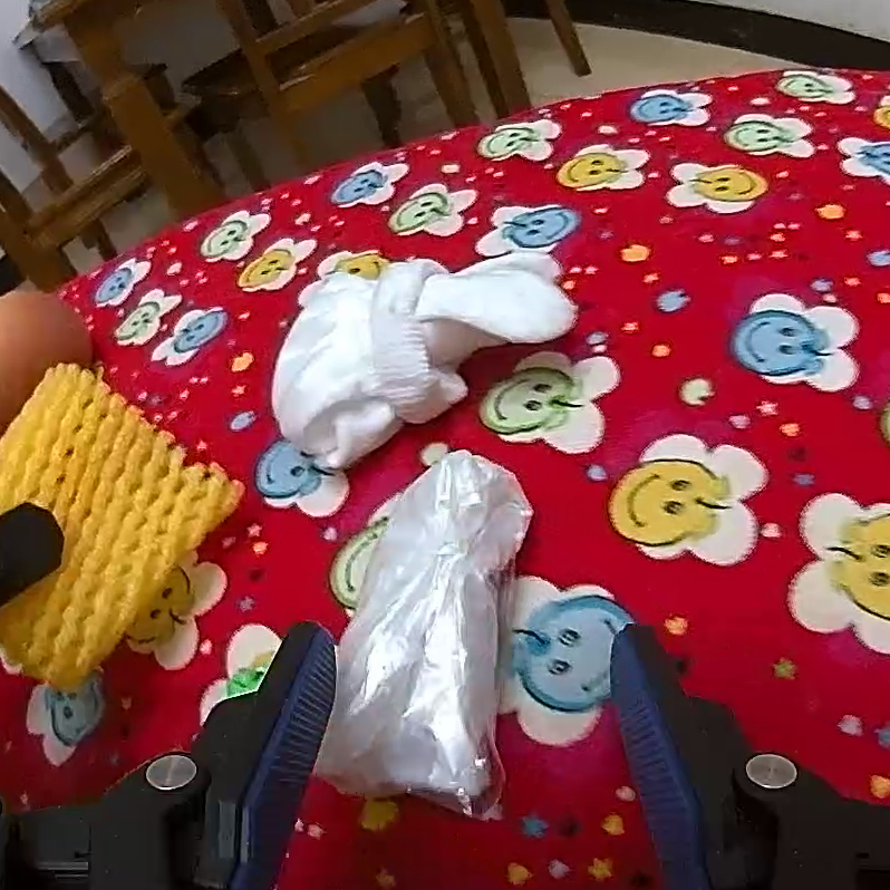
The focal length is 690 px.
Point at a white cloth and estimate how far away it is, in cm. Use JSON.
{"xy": [373, 355], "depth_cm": 17.3}
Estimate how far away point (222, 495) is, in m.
0.18
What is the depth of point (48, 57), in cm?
142.7
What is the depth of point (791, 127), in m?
0.24
